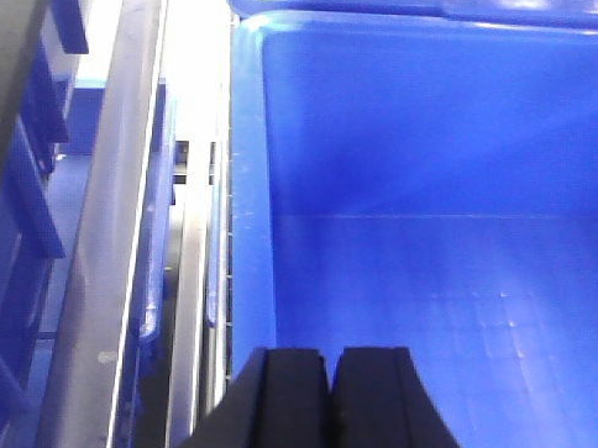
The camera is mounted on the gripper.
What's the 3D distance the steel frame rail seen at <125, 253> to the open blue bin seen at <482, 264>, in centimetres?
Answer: 25.0
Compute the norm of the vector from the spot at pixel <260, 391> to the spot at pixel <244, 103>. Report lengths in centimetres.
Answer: 21.3
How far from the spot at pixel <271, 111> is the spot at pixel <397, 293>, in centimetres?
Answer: 15.7
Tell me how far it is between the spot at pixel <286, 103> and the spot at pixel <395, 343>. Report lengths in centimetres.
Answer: 17.0
